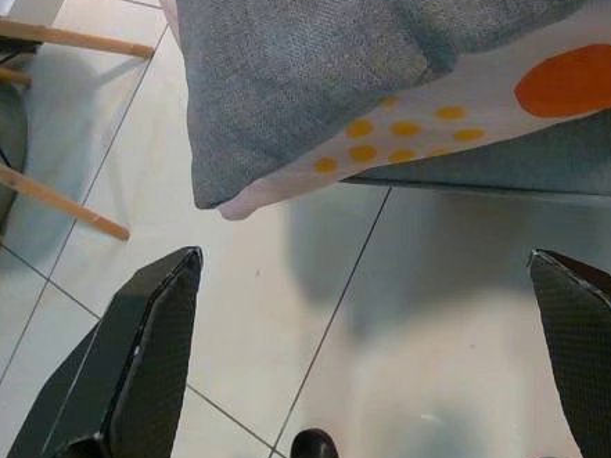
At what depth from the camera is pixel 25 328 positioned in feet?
3.764

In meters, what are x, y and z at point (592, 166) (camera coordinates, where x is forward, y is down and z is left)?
(0.314, -0.036, -0.165)

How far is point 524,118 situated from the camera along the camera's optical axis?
288mm

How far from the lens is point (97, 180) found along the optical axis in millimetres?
1124

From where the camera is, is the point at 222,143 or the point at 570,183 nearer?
the point at 222,143

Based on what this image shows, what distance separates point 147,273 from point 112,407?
3.4cm

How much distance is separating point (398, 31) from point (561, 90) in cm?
14.4

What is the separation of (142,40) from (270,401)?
2.560 feet

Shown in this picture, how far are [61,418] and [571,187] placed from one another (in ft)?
1.063

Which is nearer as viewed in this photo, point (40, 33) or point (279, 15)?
point (279, 15)

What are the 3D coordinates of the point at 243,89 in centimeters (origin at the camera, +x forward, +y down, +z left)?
(19.0, -4.9, 2.2)

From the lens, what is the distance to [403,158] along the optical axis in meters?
0.309

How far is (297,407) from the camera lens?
814 millimetres

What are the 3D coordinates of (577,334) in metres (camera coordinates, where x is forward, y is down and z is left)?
(0.096, 0.018, -0.047)

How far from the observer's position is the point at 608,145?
0.304 meters

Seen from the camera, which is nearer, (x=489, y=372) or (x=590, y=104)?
(x=590, y=104)

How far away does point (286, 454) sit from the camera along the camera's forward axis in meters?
0.809

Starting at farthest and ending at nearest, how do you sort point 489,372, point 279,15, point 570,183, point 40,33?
point 40,33 > point 489,372 > point 570,183 > point 279,15

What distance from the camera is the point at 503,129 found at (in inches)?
11.63

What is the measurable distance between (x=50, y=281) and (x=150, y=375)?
1.169 meters

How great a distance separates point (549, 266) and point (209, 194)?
16.3cm

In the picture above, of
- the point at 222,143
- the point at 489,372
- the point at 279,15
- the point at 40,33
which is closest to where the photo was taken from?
the point at 279,15

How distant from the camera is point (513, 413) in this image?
0.670 metres
